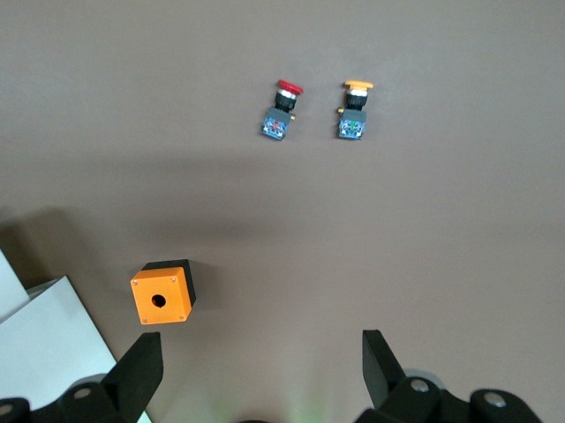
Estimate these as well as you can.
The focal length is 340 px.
Operator: So how far away from us is the red-capped button at pixel (281, 110) in this picture?
Robot: Approx. 18.7 inches.
Operator: So how far away from us is the point at (230, 14) in this picture?
Robot: Approx. 18.2 inches.
Operator: So how far away from us is the point at (387, 109) in this picture?
Robot: Approx. 19.5 inches.
Operator: So how far away from us is the orange-yellow-capped button at pixel (354, 110) in this picture?
Robot: Approx. 18.7 inches.
Operator: So how far away from us is the point at (298, 86) in this picture?
Robot: Approx. 19.1 inches.
Operator: So how far away from us is the point at (470, 121) in this picture?
Robot: Approx. 19.6 inches.
Operator: What distance separates the point at (533, 171) from the camera?
Robot: Approx. 20.3 inches.
